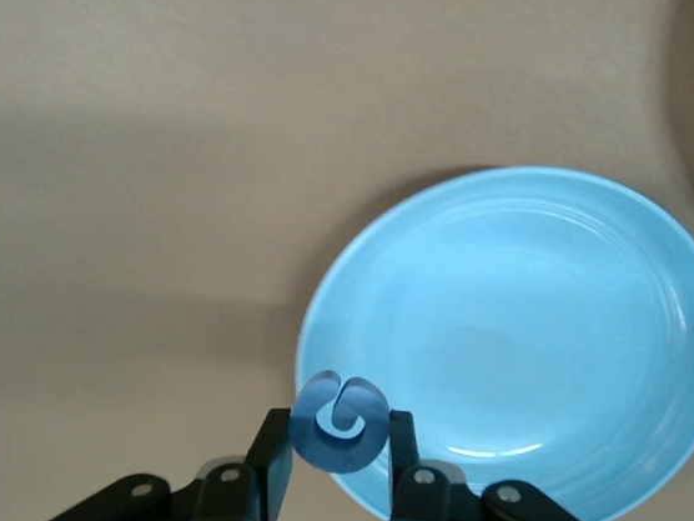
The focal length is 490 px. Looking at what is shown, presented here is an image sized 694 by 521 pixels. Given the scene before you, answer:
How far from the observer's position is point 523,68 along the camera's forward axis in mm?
204

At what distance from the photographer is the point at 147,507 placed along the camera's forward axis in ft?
0.345

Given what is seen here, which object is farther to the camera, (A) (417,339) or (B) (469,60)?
(A) (417,339)

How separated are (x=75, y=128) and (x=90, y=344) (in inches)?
4.24

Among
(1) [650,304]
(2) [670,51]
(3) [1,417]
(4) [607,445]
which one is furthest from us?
(3) [1,417]

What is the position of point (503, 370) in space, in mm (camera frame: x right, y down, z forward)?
(79, 56, 241)

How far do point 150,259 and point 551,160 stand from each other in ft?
0.636

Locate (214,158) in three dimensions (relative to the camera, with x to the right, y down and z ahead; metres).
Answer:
(-0.060, -0.046, 0.223)

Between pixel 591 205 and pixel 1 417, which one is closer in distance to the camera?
pixel 591 205

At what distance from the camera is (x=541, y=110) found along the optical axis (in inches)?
8.20

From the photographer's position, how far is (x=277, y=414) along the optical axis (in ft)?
0.507

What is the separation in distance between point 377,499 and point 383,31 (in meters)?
0.221

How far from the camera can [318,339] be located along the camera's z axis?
223mm

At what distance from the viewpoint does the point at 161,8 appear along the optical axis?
0.676 ft

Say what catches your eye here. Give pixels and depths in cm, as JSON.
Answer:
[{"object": "small blue letter", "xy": [338, 415], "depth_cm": 14.7}]

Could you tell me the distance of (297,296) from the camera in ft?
0.786

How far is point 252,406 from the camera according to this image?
0.259 m

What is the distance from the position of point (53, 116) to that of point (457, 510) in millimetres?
228
